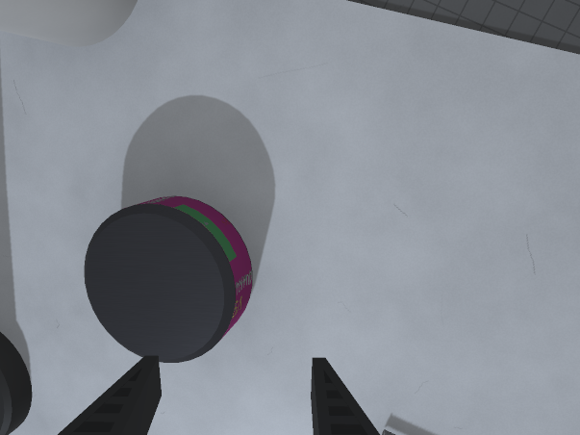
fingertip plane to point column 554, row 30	96 mm
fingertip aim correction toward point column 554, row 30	131 mm right / 105 mm up
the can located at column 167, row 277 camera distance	231 mm
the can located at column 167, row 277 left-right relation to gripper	left
